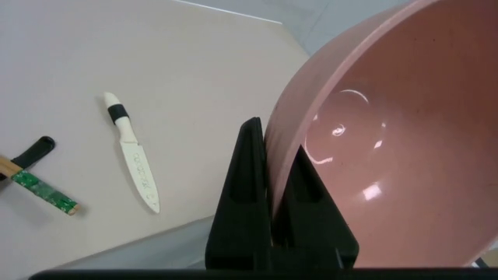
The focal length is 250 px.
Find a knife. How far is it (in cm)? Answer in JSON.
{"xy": [135, 159], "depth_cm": 34.6}
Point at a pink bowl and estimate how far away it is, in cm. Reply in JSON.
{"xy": [386, 107], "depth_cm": 15.9}
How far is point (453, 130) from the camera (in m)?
0.149
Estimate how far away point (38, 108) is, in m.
0.344
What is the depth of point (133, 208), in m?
0.311
